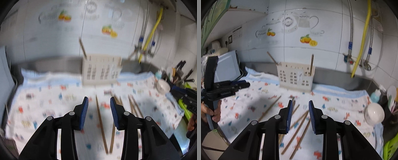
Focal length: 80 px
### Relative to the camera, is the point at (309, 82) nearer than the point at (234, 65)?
yep

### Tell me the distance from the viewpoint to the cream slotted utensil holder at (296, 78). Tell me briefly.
About 391 mm.

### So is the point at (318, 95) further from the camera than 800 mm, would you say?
nope

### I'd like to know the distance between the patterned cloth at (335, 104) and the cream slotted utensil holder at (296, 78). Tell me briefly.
Just about 246 mm.

